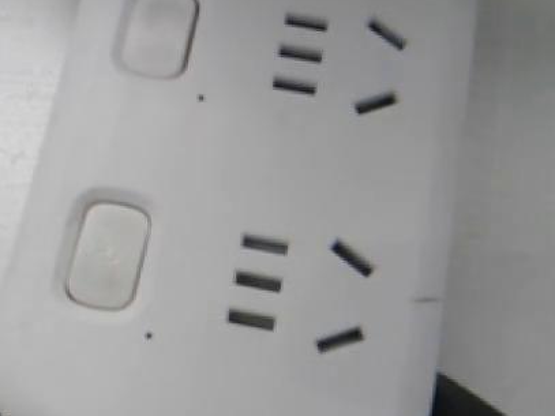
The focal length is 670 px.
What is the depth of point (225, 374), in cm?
9.2
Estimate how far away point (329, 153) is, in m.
0.101
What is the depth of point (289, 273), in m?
0.096
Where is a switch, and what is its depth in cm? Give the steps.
Pixel: (157, 40)
Edge pixels: (127, 26), (190, 39)
Span in the image = √((190 − 127)² + (39 − 26)²) = 64 px
Actual span ≈ 1.0 cm
Distance from the camera = focal length × actual span / span in the image = 670 × 1.0 / 64 = 10.5 cm
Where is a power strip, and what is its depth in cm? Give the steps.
Pixel: (221, 310)
Edge pixels: (30, 198), (447, 245)
Span in the image = √((447 − 30)² + (245 − 198)²) = 420 px
Actual span ≈ 6.2 cm
Distance from the camera = focal length × actual span / span in the image = 670 × 6.2 / 420 = 9.9 cm
